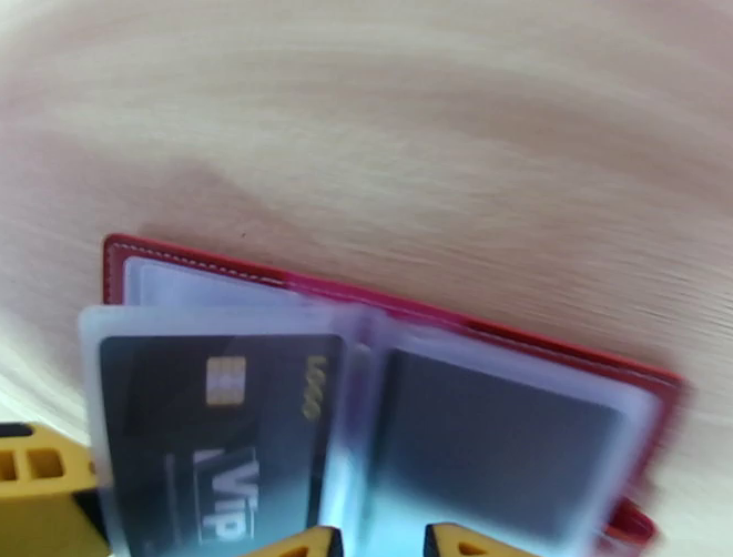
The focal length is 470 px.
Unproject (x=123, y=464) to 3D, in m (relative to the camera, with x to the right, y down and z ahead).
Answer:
(-0.053, 0.039, 0.084)

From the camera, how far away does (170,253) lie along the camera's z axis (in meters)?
0.118

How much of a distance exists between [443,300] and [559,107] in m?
0.050

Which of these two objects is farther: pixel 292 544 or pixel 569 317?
pixel 569 317

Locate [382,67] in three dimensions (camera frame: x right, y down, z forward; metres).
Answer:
(0.003, -0.048, 0.097)

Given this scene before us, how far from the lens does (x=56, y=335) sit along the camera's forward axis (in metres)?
0.143

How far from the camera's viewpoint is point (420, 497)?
0.335ft

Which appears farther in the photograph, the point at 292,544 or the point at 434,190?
the point at 434,190

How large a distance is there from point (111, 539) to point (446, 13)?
0.481 feet

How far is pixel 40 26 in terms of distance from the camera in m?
0.123

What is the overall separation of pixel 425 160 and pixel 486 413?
0.182 feet

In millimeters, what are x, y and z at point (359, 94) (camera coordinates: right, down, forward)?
(-2, -41, 100)

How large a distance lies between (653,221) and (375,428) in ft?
0.259

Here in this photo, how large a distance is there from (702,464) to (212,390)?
0.407ft

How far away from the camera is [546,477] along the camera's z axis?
90mm

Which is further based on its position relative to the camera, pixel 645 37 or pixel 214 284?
pixel 214 284

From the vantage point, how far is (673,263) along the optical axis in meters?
0.087

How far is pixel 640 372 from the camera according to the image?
0.092 m

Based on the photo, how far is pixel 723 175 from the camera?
0.080 meters

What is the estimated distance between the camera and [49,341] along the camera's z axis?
5.73 inches

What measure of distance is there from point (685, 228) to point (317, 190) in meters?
0.085
